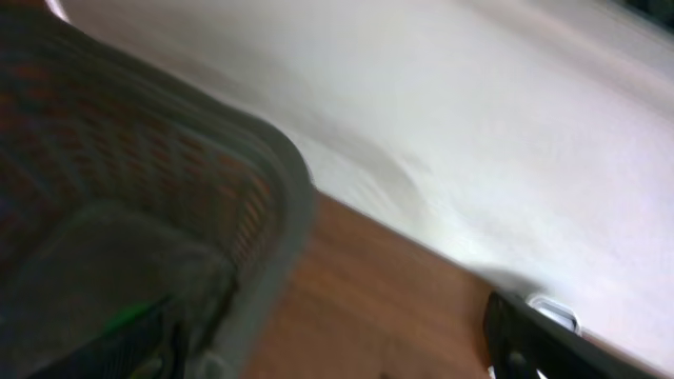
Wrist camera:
L/R of the basket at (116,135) w.r.t. gripper: left
the basket depth from viewpoint: 31.4 centimeters
